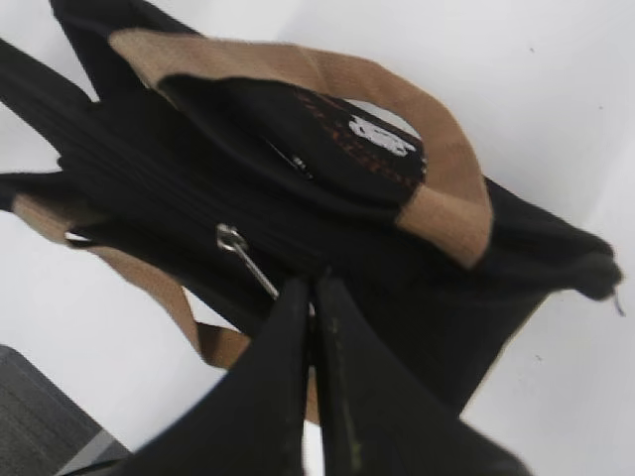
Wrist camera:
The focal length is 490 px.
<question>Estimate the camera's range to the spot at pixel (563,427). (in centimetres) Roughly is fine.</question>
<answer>30</answer>
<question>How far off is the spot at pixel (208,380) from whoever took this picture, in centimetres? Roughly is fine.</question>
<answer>36</answer>
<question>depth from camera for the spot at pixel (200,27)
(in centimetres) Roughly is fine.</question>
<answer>36</answer>
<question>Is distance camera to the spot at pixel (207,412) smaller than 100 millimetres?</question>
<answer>yes</answer>
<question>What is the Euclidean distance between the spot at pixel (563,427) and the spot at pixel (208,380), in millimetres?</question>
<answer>237</answer>
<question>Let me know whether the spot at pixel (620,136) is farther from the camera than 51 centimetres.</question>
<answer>no</answer>
